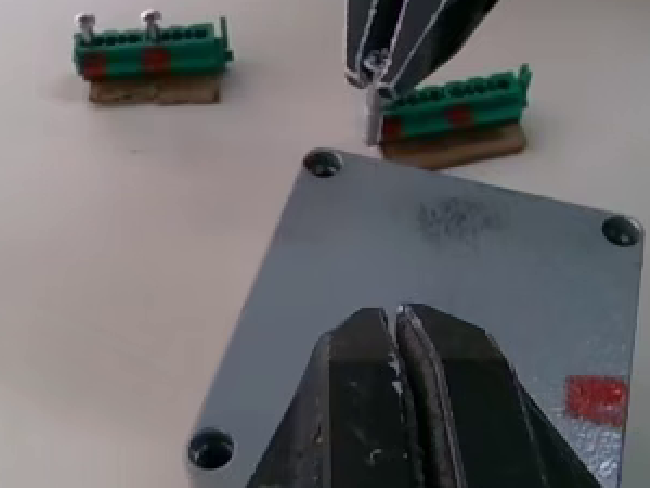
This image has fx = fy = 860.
Prompt: whether pixel column 477, row 94 is farther from the viewer than the grey lid at pixel column 451, row 272
Response: yes

Prompt: how far away is the grey lid at pixel column 451, row 272 from pixel column 369, row 50
Use cm. A rough figure will do.
Response: about 4 centimeters

Prompt: Give an estimate of the distance between pixel column 280, row 252 and pixel column 477, row 94. Use cm. A rough figure will do.
Response: about 11 centimeters

Prompt: Which is closer to the camera if you compare pixel column 100, row 172 and pixel column 308, row 244?
Response: pixel column 308, row 244

Prompt: How far away does pixel column 388, row 252 sit from the point where this was shot? Use cm. A rough figure will do.
Response: about 16 centimeters

